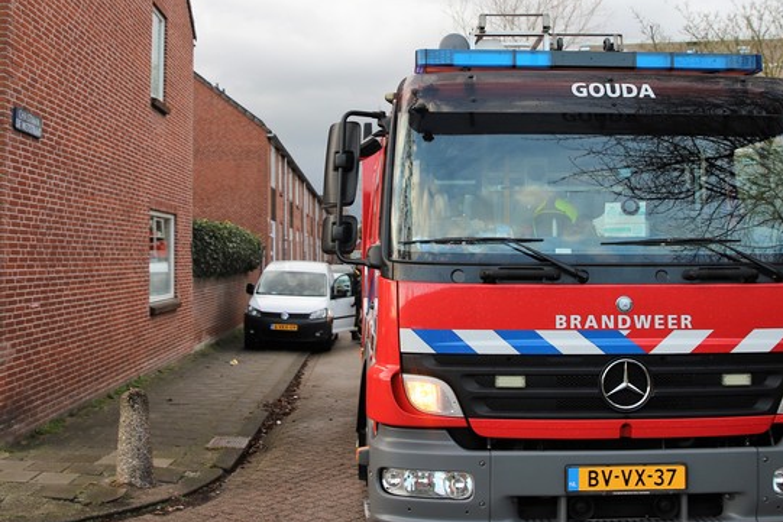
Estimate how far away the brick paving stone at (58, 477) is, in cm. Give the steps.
Edges: (34, 478), (77, 478)
Actual span ≈ 32.0 cm
Span in pixels = 77 − 34 = 43 px
Focal length ≈ 770 px
Depth = focal length × actual span / span in pixels = 770 × 32.0 / 43 = 573.0 cm
